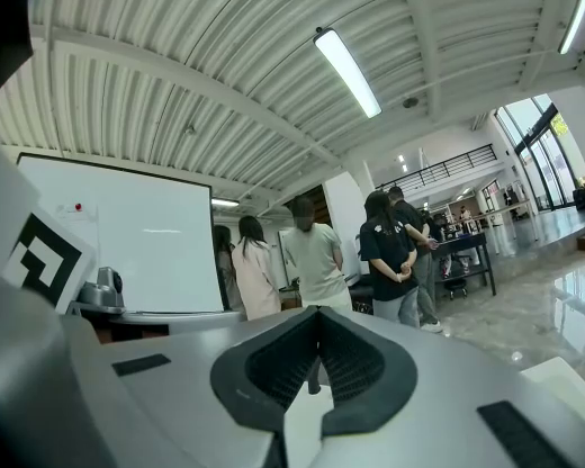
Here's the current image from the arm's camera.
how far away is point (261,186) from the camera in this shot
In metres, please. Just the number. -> 3.66
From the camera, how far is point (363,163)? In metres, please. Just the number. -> 2.67
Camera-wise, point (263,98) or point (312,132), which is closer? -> point (263,98)
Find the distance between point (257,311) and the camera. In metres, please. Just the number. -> 1.25
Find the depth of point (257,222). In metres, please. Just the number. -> 1.40
